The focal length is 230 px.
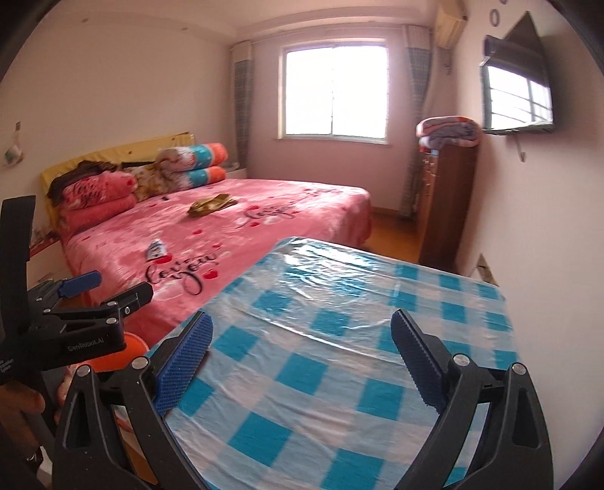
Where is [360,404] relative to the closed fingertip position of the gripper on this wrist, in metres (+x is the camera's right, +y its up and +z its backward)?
(0.069, -0.157, -0.108)

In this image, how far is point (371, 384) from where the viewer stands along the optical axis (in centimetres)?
26.3

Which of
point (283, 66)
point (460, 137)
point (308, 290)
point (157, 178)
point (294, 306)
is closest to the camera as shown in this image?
point (294, 306)

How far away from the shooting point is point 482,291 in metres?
0.431

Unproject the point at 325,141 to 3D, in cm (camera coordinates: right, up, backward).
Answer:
(26.6, 134.5, -266.9)

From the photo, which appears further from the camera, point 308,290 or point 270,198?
point 270,198

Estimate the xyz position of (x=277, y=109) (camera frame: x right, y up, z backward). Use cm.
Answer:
(-35.4, 187.1, -269.0)

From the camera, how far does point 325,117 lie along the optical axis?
262.3 centimetres

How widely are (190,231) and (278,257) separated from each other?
657mm

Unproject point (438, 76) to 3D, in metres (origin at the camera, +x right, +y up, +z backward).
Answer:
(1.483, 1.913, -1.704)

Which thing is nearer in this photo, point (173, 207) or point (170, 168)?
point (173, 207)

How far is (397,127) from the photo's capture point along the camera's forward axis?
7.362ft

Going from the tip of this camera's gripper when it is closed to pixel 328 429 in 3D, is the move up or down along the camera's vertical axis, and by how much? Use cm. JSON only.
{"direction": "down", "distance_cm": 17.1}

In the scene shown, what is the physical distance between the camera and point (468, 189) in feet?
4.323

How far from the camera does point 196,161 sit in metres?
1.880

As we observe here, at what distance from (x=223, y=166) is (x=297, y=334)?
2.933 m

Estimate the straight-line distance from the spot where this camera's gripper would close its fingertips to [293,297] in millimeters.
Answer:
304

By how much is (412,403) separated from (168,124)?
301.8 cm

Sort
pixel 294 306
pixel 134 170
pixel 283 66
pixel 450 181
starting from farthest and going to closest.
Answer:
pixel 283 66
pixel 134 170
pixel 450 181
pixel 294 306

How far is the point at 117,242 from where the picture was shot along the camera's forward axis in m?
0.918

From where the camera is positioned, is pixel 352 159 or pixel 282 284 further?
pixel 352 159

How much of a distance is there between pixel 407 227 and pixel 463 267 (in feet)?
3.527

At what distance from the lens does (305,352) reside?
0.315 meters

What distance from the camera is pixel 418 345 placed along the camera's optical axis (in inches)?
3.35

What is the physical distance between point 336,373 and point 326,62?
3.232 meters

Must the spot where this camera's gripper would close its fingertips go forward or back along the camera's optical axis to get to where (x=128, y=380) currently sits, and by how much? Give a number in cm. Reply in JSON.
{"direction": "back", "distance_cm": 7.5}

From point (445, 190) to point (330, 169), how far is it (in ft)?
5.425
